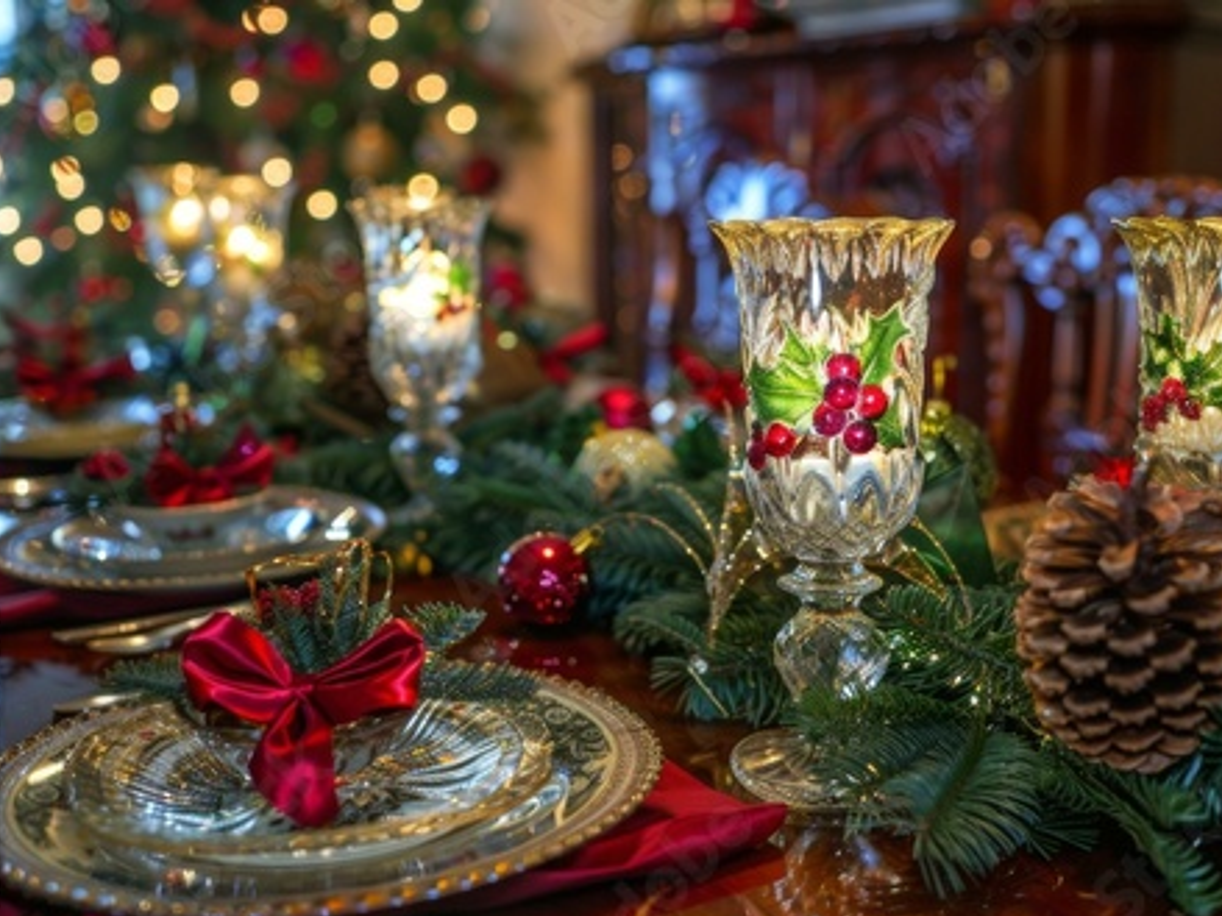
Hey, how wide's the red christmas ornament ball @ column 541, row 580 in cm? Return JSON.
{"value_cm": 5.4}
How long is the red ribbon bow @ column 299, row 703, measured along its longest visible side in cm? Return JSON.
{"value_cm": 10.2}
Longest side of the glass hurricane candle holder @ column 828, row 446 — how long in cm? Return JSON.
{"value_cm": 28.5}
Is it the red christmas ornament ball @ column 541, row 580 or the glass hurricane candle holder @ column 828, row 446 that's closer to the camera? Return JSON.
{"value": "glass hurricane candle holder"}
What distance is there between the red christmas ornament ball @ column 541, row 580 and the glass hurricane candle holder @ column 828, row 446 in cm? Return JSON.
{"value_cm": 30.0}
